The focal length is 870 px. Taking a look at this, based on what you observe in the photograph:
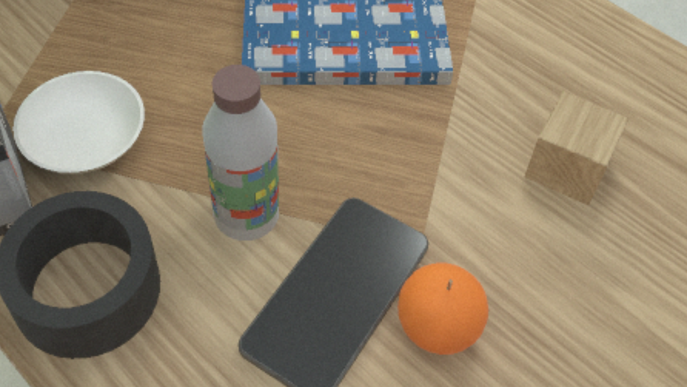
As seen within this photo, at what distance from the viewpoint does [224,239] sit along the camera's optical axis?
2.114ft

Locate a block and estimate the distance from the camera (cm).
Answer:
(575, 147), 64.1 cm

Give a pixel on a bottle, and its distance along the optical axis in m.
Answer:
[242, 156], 0.557 m

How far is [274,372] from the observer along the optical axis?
58.1cm

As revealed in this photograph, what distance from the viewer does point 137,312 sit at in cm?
58.3

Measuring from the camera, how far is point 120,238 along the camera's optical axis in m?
0.618

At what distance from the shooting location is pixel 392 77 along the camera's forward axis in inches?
28.65

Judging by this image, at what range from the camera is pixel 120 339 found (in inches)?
23.16

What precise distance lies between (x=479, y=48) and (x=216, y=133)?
0.306m

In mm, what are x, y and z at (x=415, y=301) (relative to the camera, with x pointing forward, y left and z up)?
(571, -46, -69)

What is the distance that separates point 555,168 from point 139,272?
31.5 cm

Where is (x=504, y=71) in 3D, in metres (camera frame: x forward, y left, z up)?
(0.750, -0.139, 0.105)

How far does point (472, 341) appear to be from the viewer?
57.7cm

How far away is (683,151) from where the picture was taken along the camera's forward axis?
2.329 ft
